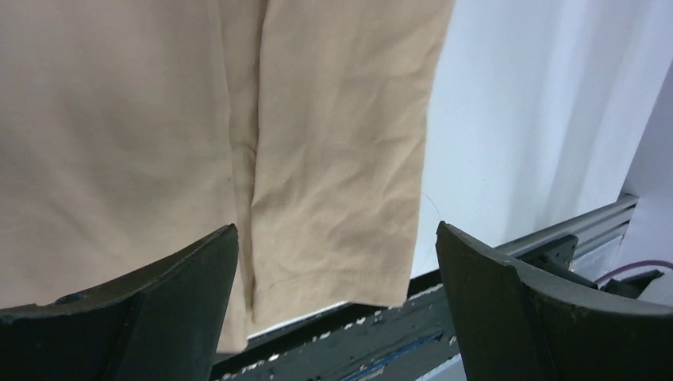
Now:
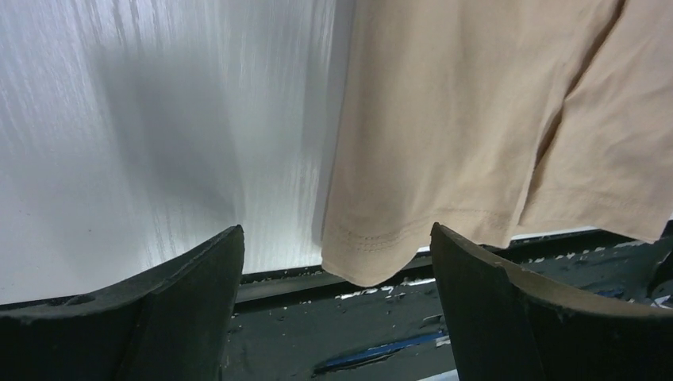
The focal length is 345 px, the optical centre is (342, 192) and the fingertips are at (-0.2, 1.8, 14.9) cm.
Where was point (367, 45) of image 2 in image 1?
out of view
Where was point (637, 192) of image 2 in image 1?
[370, 264]
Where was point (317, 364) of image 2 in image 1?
out of view
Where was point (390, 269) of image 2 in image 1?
out of view
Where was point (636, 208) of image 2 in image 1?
[373, 279]
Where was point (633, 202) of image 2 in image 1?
[370, 273]
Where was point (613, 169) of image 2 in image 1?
[340, 249]
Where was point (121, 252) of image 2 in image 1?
out of view
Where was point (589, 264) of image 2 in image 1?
[389, 322]
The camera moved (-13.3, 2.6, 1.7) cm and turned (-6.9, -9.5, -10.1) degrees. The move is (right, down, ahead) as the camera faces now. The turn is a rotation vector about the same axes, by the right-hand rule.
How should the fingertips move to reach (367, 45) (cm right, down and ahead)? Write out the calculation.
Same point in image 1: out of view, so can't triangulate
Estimated depth ~ 13.1 cm
Right of the camera = (x - centre x) * depth / focal length = (367 - 342) * 13.1 / 345 = 0.9 cm
Down from the camera = (y - centre y) * depth / focal length = (45 - 192) * 13.1 / 345 = -5.6 cm
From the fingertips = (right, down, depth) - fingertips = (0.9, -5.6, 13.1) - (-0.2, 1.8, 14.9) = (1.1, -7.4, -1.8) cm
Between the fingers? no
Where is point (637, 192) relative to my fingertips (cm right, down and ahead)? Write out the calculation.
Same point in image 1: (370, 264)
Lens distortion: small
Corrected for the turn = (370, 264) rotated by (6.9, 9.5, 10.1) degrees = (418, 232)
Shift in x = 418 - 637 = -219 px
Pixels from centre = 418 - 342 = 76 px
Depth = (focal length * move right - pixels from centre * move ahead) / shift = (345 * (-13.3) - 76 * 1.7) / (-219) = (-4588.5 - 129.2) / (-219) = -4717.7 / (-219) = 21.5 cm
Right of the camera ~ 18.6 cm
Down from the camera ~ 0.0 cm
From the fingertips = (right, down, depth) - fingertips = (18.6, 0.0, 21.5) - (-0.2, 1.8, 14.9) = (18.8, -1.8, 6.6) cm
Between the fingers? no
